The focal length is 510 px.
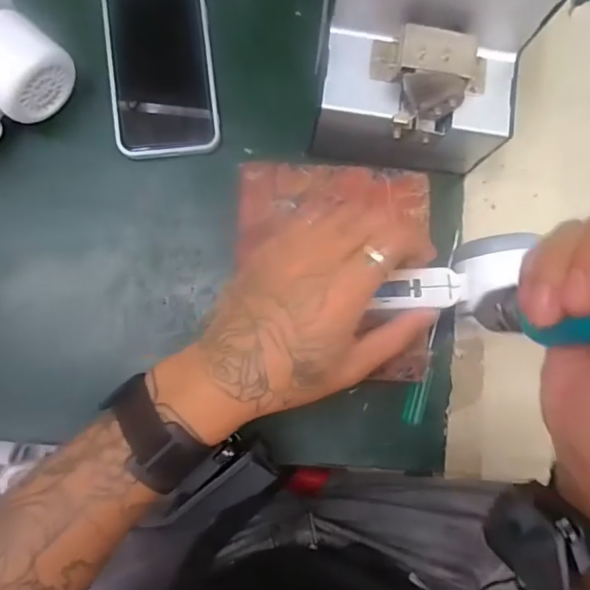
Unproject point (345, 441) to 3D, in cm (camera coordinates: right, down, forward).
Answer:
(3.8, 10.7, 37.4)

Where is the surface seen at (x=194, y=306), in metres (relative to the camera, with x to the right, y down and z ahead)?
(-0.072, 0.009, 0.381)

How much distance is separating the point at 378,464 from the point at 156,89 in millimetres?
320

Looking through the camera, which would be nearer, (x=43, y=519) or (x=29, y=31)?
(x=43, y=519)

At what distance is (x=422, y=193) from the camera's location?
1.166 feet

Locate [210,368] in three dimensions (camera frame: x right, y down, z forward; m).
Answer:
(-0.046, 0.041, 0.286)

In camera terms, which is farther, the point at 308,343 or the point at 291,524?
the point at 291,524

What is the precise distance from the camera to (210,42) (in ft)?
1.301

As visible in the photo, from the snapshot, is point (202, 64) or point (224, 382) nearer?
point (224, 382)

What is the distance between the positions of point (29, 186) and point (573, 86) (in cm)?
42.8

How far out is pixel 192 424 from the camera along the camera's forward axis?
0.278 metres

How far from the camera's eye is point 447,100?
0.313 m

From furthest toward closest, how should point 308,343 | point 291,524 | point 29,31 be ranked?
point 291,524 > point 29,31 > point 308,343

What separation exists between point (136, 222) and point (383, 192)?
0.178 meters

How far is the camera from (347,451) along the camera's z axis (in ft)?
1.225

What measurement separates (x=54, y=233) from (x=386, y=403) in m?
0.270

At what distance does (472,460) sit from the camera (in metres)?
0.375

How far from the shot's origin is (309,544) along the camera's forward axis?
0.486m

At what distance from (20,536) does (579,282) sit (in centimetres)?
28.8

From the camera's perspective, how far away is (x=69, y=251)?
1.242ft

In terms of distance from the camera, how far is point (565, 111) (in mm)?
410

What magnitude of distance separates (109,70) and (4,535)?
308 mm

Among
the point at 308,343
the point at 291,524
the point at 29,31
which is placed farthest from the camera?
the point at 291,524
